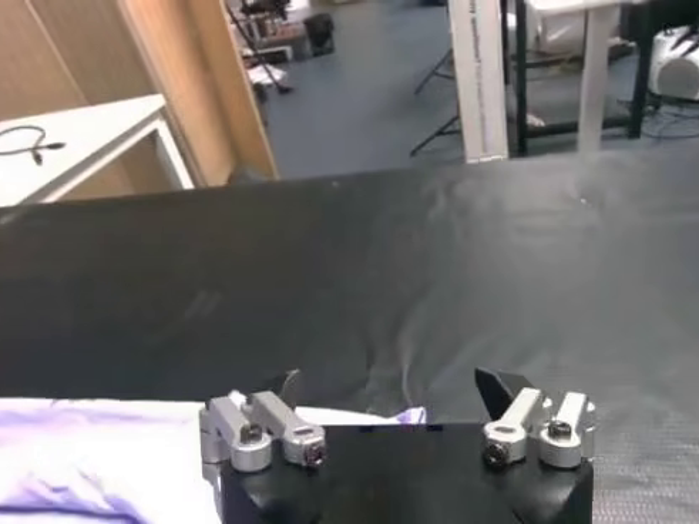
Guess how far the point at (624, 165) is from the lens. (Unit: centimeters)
Approximately 48.3 centimeters.
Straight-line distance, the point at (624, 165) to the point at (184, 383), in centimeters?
Looks like 47.9 centimeters.
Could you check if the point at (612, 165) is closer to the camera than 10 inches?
no
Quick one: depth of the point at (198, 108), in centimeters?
About 229.0 centimeters from the camera.
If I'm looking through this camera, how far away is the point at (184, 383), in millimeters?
About 380 millimeters.
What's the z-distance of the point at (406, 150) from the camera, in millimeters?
Close to 2628 millimeters.
